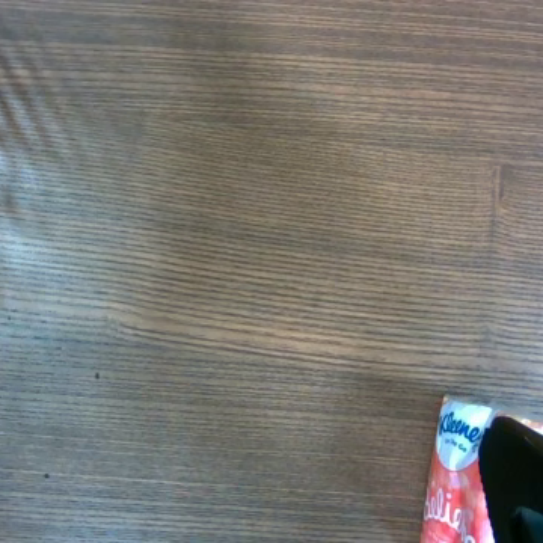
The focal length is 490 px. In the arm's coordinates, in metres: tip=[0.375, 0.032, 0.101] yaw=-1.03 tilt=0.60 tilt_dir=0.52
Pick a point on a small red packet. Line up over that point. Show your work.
Small red packet: at (454, 512)
Spot straight below the gripper: (235, 391)
Gap right in the picture ≈ 0.079 m
Gap up in the picture ≈ -0.040 m
Picture right, in the arm's axes = (cos(yaw), sin(yaw)) = (cos(-1.03), sin(-1.03)) = (0.515, -0.857)
Picture up, in the arm's axes = (-sin(yaw), cos(yaw)) = (0.857, 0.515)
Move = gap right * picture right + gap up * picture up = 0.079 * (0.515, -0.857) + (-0.040) * (0.857, 0.515) = (0.006, -0.088) m
New position = tip + move = (0.375, 0.032) + (0.006, -0.088) = (0.381, -0.056) m
Distance to move = sqrt(0.006^2 + (-0.088)^2) = 0.088 m
Lined up to begin with (within 0.02 m)? 0.088 >= 0.02, so no
